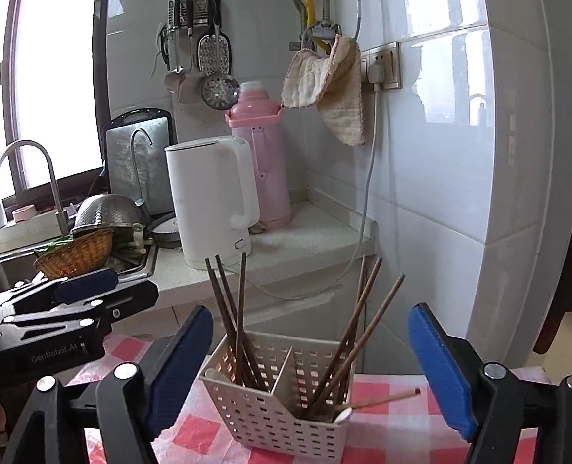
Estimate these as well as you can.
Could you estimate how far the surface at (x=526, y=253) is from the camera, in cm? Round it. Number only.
41

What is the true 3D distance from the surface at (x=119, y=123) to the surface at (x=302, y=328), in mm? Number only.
894

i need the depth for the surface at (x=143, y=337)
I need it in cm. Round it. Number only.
58

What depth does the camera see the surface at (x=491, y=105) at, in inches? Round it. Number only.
12

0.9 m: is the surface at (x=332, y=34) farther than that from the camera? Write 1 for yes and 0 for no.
0

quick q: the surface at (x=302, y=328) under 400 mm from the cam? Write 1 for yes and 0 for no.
0

